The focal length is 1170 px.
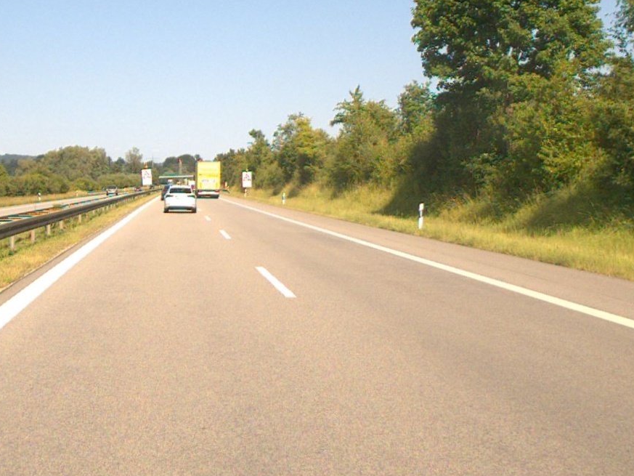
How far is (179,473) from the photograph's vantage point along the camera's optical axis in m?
6.17

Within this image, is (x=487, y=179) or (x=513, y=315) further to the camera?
(x=487, y=179)

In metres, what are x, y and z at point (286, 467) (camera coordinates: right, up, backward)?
(-0.17, -1.18, -6.44)

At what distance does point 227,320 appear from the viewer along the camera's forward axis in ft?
43.5

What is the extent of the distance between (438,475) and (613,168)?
93.7ft

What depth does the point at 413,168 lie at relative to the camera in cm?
6179

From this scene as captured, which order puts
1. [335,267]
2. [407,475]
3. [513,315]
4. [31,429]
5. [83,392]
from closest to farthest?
1. [407,475]
2. [31,429]
3. [83,392]
4. [513,315]
5. [335,267]

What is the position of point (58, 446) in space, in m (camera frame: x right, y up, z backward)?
(-1.51, -1.17, -6.82)

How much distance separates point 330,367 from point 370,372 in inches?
16.0

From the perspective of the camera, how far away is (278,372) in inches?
376

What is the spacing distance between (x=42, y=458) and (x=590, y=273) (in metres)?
16.3

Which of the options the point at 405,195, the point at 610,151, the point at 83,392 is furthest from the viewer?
the point at 405,195

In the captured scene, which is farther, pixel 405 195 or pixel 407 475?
pixel 405 195

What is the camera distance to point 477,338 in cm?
1206

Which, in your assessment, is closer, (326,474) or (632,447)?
(326,474)

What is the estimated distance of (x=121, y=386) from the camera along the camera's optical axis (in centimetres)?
882

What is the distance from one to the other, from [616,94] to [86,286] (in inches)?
741

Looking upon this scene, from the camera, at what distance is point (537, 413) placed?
322 inches

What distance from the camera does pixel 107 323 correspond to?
41.6ft

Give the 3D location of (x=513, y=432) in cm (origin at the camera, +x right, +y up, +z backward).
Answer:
(121, -114, -750)

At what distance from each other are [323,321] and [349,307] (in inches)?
58.2

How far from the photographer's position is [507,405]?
27.6ft

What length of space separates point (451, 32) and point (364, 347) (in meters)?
37.0
